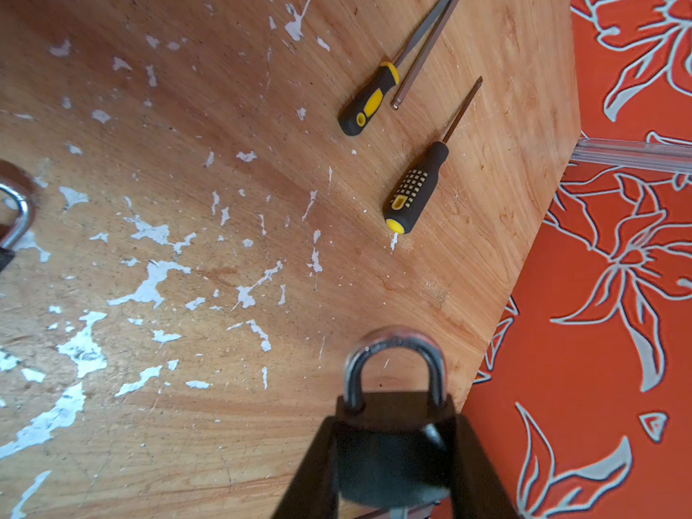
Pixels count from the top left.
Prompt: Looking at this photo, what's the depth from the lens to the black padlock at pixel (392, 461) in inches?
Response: About 3.3 in.

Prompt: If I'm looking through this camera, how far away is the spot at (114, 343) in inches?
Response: About 7.4 in.

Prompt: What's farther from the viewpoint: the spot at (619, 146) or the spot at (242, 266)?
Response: The spot at (619, 146).

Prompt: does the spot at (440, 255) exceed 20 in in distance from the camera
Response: No.

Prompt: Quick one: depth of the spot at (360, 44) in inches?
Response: About 8.8 in.

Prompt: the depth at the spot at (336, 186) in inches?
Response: About 9.7 in.

